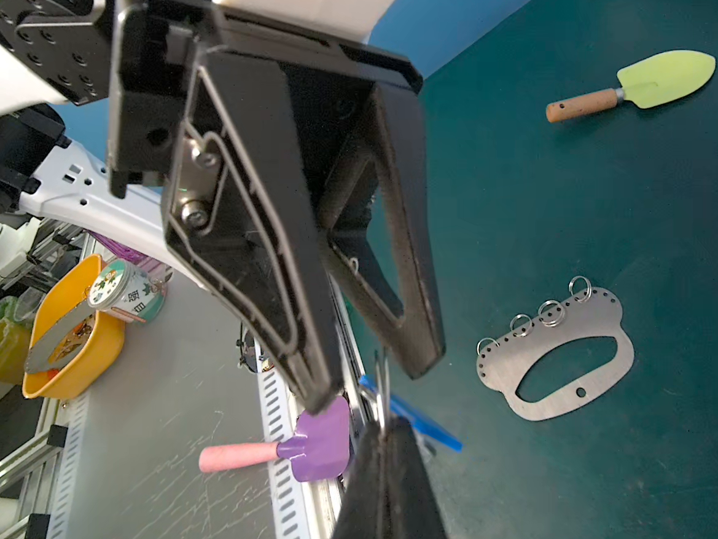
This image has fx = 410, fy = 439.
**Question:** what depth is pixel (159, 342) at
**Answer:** roughly 72.8 cm

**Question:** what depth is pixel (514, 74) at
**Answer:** roughly 58.4 cm

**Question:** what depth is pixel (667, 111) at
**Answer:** roughly 43.7 cm

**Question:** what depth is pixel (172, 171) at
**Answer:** roughly 12.9 cm

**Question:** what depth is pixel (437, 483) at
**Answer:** roughly 41.8 cm

